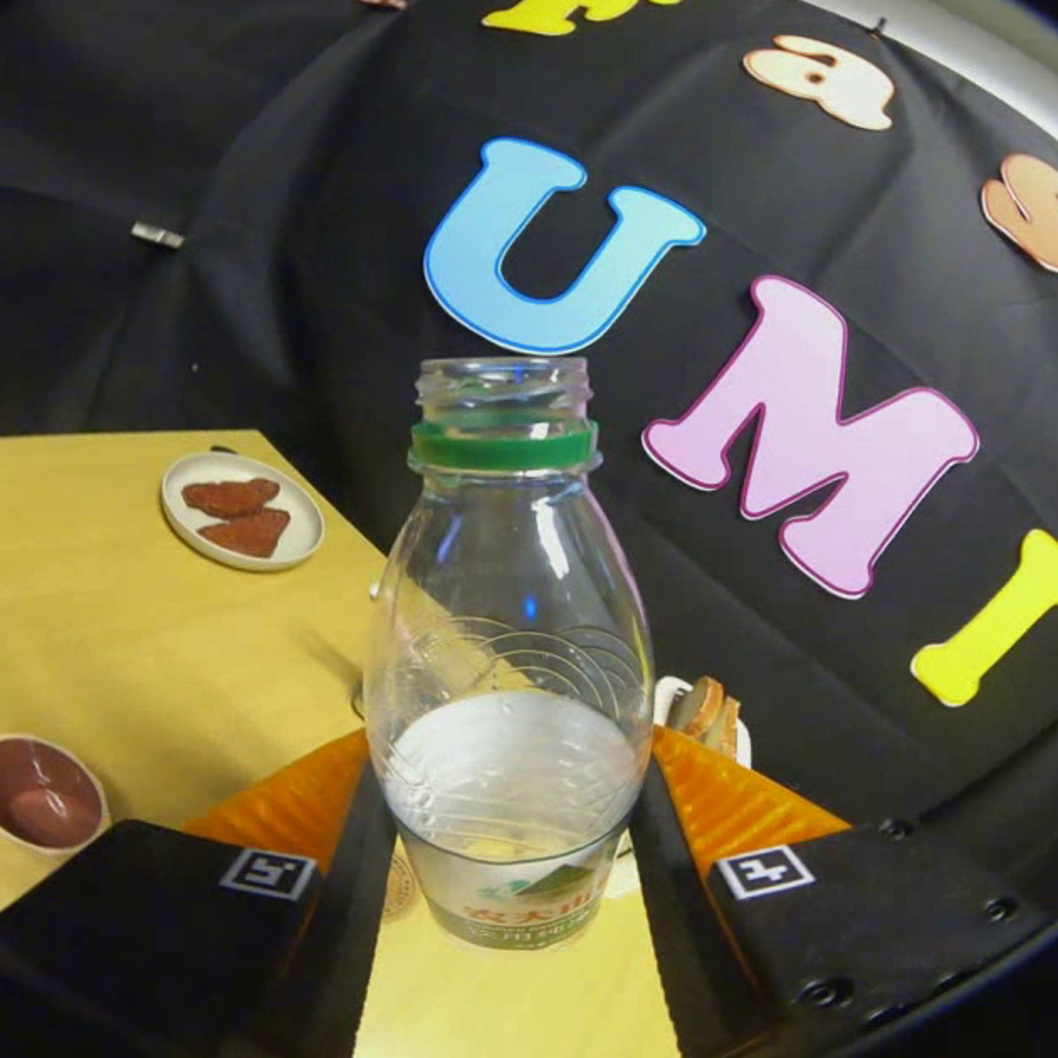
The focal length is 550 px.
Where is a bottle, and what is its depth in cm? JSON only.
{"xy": [508, 680], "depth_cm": 8.8}
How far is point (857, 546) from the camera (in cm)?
55.4
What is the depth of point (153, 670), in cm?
37.2
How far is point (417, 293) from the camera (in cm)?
68.7
